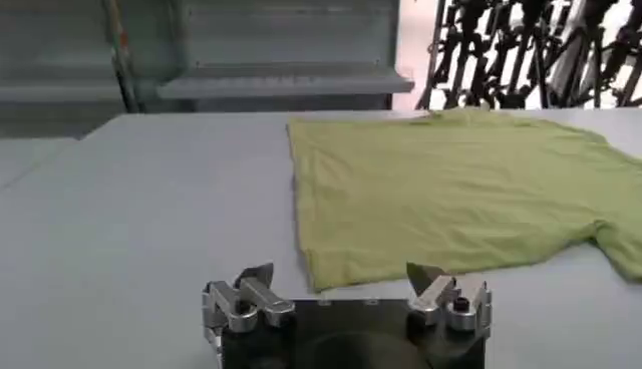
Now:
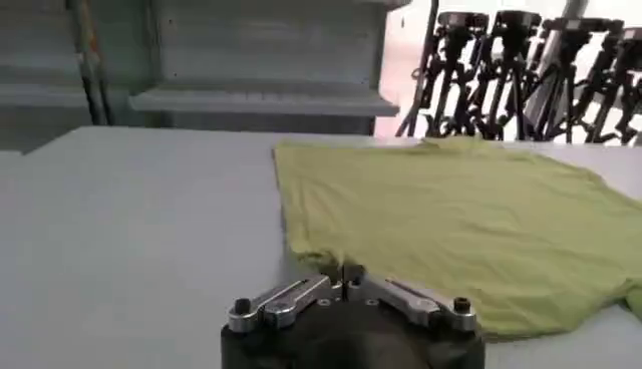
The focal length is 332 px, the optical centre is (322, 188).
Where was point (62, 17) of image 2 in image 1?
[94, 16]
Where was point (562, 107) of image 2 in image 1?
[588, 73]
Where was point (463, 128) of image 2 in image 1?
[482, 100]
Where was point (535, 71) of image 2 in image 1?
[559, 36]
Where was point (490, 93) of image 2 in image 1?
[509, 63]
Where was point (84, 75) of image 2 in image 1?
[117, 69]
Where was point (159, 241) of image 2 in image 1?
[193, 202]
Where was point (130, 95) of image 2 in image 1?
[159, 86]
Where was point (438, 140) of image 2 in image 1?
[445, 111]
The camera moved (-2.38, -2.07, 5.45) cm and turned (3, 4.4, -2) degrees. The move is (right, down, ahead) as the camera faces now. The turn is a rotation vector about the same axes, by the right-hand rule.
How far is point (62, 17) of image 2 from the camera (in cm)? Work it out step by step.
Match in image 1: (94, 16)
Lens distortion: small
Without the rotation = (94, 16) rotated by (-3, -4.4, 2) degrees = (67, 20)
Parallax in x = 67 - 62 = 5 px, too small to triangulate
Estimated depth ≈ 120.8 cm
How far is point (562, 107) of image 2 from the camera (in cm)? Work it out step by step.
Match in image 1: (588, 73)
Lens distortion: small
Without the rotation = (588, 73) rotated by (-3, -4.4, 2) degrees = (548, 106)
Parallax in x = 548 - 562 = -14 px
Pixels from centre = 548 - 322 = 226 px
Depth = (focal length * move right - pixels from centre * move ahead) / parallax = (332 * (-2.38) - 226 * 5.45) / (-14) = (-790.16 - 1231.7) / (-14) = -2021.86 / (-14) = 144.4 cm
